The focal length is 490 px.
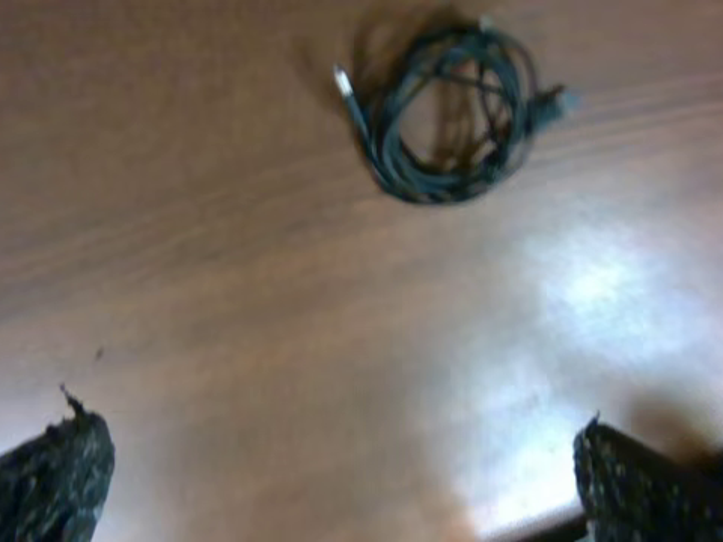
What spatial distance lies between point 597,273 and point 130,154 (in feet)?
1.04

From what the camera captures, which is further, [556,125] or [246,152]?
[556,125]

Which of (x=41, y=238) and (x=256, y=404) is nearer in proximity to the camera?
(x=41, y=238)

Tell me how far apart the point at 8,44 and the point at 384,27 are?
0.19m

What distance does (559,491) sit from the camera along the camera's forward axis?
0.41 metres

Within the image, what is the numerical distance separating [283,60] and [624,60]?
216mm

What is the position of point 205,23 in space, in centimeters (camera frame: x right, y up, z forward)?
(-8.0, 12.7, 24.9)

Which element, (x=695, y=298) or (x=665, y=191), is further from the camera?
(x=695, y=298)

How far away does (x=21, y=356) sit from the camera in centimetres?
27.4

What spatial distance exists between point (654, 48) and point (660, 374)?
0.25 metres

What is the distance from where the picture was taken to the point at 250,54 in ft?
0.85

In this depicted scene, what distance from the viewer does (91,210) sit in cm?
26.1

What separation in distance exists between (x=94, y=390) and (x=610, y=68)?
37.8cm

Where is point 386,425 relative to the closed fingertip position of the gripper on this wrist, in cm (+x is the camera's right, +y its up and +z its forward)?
(2.0, -7.7, 25.5)

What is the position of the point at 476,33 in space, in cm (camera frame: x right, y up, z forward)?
(6.6, 13.5, 27.8)

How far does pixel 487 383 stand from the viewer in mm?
360

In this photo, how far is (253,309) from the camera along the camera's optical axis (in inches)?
11.81

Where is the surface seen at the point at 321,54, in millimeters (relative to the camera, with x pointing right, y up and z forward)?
(-22, 118, 267)

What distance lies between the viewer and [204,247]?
0.924ft

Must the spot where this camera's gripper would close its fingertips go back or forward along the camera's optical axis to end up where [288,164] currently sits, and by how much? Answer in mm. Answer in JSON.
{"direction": "forward", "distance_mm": 184}

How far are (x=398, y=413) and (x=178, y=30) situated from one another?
27.4 cm

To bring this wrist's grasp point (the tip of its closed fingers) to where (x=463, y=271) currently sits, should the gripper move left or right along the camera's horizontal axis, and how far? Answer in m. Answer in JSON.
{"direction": "right", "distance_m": 0.070}

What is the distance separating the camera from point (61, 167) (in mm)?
251

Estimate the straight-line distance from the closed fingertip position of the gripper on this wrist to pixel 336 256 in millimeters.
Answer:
213

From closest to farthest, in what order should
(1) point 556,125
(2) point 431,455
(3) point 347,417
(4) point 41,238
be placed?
(4) point 41,238 < (1) point 556,125 < (3) point 347,417 < (2) point 431,455

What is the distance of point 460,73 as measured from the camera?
28.8 cm

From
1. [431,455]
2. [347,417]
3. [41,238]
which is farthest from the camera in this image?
[431,455]
